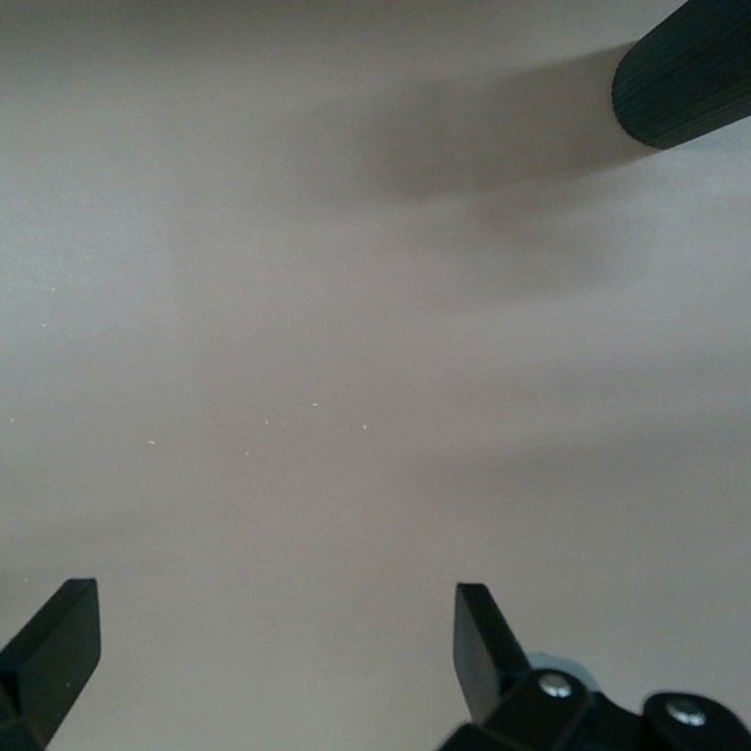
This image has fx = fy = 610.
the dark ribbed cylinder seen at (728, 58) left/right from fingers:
27cm to the right.
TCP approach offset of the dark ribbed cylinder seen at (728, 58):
24cm.
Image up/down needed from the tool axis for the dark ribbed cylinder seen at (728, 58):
Up.
